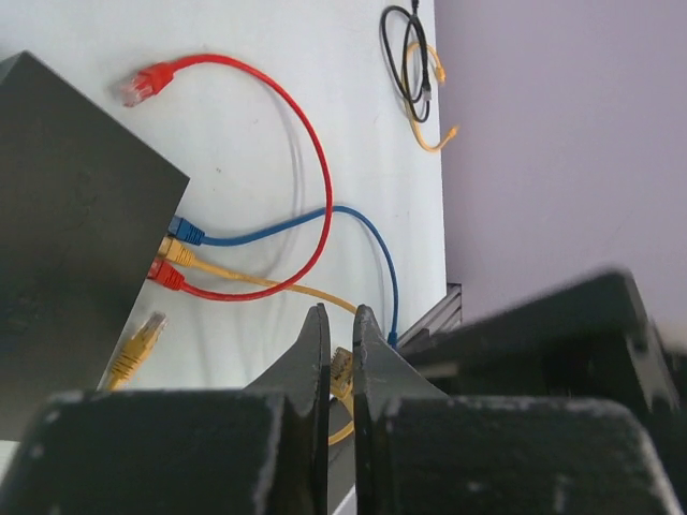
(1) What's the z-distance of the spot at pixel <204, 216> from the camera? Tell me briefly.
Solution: 300 mm.
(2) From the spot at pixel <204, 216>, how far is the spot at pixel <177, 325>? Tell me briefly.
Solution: approx 79 mm
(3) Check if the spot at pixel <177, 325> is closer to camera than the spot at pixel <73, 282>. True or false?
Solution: false
